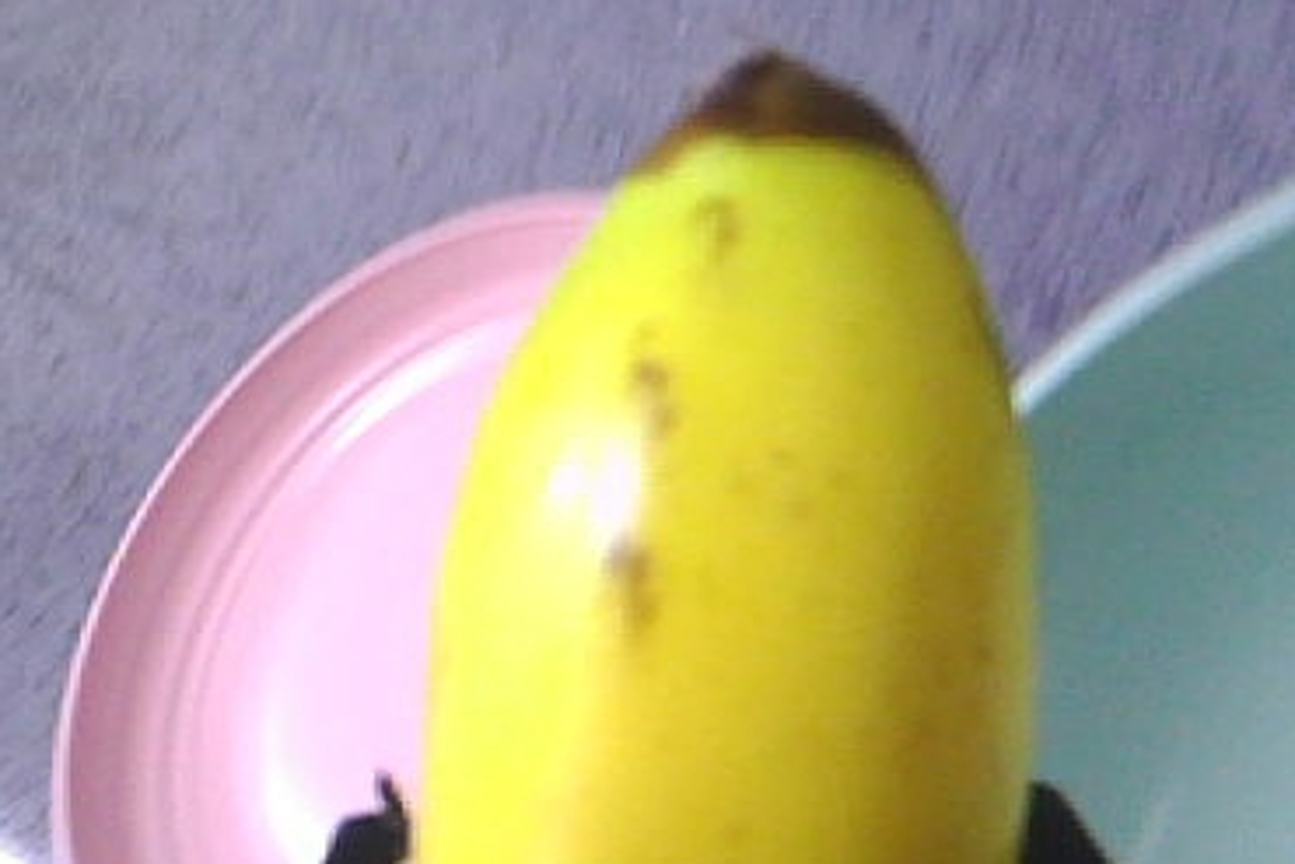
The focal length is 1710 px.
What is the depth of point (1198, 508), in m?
0.23
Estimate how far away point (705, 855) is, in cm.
8.3
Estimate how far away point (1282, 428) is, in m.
0.23
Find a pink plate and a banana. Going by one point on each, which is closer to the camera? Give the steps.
Pink plate: pixel (250, 659), depth ≈ 41.5 cm
Banana: pixel (733, 687), depth ≈ 8.2 cm
Compare the depths: 8.2 < 41.5
Closer: banana
